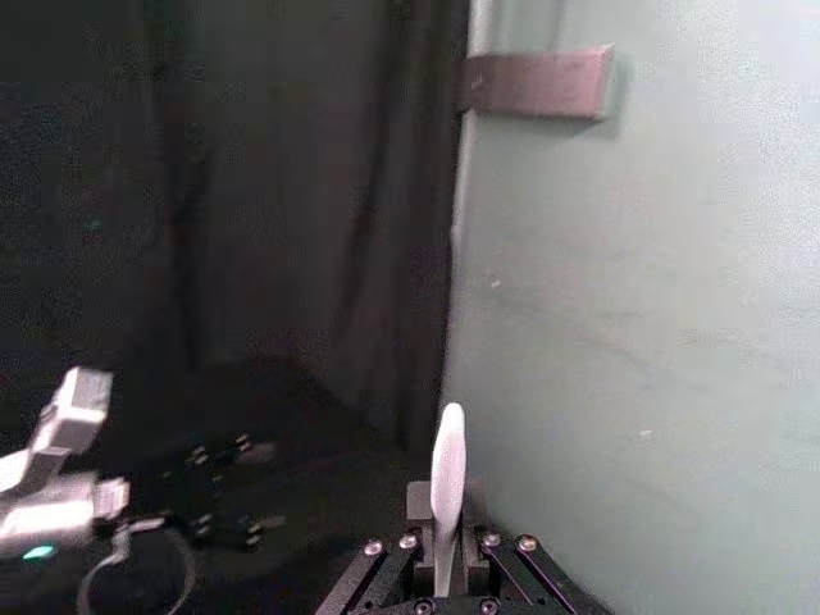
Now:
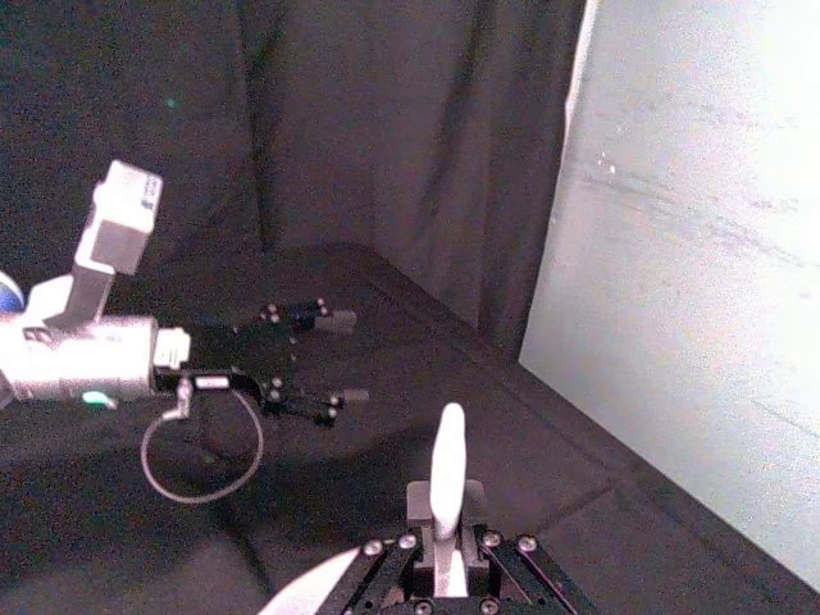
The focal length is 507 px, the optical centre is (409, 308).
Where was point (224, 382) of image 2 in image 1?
[158, 524]
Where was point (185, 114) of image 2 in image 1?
[114, 259]
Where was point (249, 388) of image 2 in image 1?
[178, 527]
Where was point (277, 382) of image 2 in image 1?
[203, 519]
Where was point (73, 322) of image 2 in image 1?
[26, 490]
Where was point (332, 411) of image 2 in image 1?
[255, 538]
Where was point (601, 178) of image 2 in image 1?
[487, 291]
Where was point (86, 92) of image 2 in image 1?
[19, 247]
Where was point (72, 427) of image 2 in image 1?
[0, 580]
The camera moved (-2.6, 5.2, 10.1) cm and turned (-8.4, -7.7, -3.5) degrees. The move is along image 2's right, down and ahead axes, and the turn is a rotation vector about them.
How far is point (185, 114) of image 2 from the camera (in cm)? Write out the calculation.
Match in image 1: (114, 259)
Lens distortion: small
Without the rotation = (114, 259) rotated by (8.4, 7.7, 3.5) degrees = (198, 173)
Shift in y = 173 - 114 = 59 px
Pixels from centre = 173 - 308 = -135 px
Depth = (focal length × move down - pixels from centre × move ahead) / shift = (507 × 5.2 - (-135) × 10.1) / 59 = (2636.4 - (-1363.5)) / 59 = 3999.9 / 59 = 67.8 cm
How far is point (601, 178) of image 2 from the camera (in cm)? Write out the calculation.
Match in image 1: (487, 291)
Lens distortion: small
Without the rotation = (487, 291) rotated by (8.4, 7.7, 3.5) degrees = (564, 221)
Shift in y = 221 - 178 = 43 px
Pixels from centre = 221 - 308 = -87 px
Depth = (focal length × move down - pixels from centre × move ahead) / shift = (507 × 5.2 - (-87) × 10.1) / 43 = (2636.4 - (-878.7)) / 43 = 3515.1 / 43 = 81.7 cm
